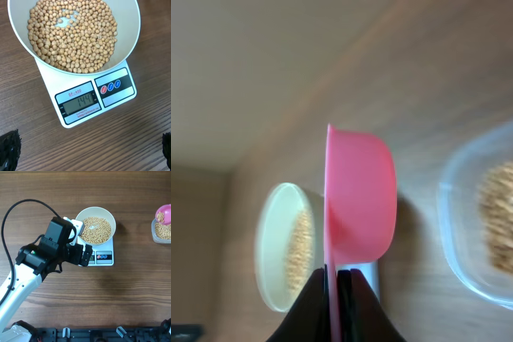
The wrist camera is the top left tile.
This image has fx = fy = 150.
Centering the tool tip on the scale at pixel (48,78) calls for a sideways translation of 7.6 centimetres to the left.
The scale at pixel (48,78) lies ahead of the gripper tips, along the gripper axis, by 16.0 centimetres.
